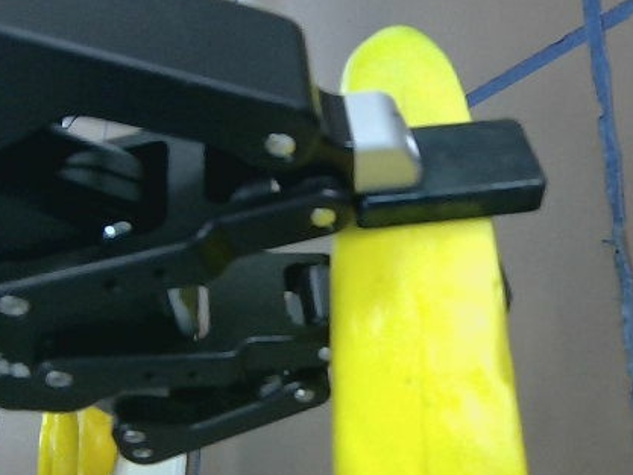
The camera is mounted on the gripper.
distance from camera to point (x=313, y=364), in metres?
It's about 0.169 metres away.
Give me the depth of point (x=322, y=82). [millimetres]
Around 544 millimetres.
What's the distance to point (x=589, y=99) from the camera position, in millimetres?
The depth is 324 millimetres.
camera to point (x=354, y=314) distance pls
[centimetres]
It's 13.5 centimetres away.
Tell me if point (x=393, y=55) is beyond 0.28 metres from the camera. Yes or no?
No
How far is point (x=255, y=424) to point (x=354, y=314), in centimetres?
I get 5.7 centimetres.
